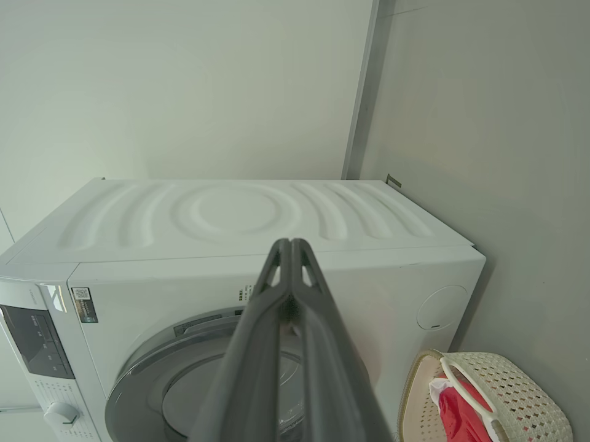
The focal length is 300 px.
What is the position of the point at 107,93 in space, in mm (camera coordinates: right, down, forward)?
(-514, -349, 813)

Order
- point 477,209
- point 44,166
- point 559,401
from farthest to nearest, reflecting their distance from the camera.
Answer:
point 44,166 → point 477,209 → point 559,401

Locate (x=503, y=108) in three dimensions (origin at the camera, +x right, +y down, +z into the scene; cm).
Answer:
(37.8, -20.4, 57.3)

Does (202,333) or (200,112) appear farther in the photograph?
(200,112)

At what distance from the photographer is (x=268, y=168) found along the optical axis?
3.289ft

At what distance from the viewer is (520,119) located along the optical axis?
545 millimetres

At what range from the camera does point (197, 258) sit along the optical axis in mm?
497

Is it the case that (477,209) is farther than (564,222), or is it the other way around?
(477,209)

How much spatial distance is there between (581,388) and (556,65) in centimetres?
47.7

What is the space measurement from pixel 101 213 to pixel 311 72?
2.235 feet

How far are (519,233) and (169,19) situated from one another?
3.014ft

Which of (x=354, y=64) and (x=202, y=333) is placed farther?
(x=354, y=64)

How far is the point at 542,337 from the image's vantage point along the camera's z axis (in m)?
0.464

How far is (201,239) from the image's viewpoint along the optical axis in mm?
552

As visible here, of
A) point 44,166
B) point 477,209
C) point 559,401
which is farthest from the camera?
point 44,166

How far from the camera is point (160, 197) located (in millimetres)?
705

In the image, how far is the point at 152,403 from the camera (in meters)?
0.524

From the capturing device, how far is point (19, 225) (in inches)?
35.32

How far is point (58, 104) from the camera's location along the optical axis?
79.4 centimetres

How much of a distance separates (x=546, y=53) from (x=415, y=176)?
1.223 feet

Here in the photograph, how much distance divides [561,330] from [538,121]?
13.09 inches

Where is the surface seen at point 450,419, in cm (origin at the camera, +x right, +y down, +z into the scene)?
(25.6, 32.6, 47.4)

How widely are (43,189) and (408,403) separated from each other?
1.130 metres
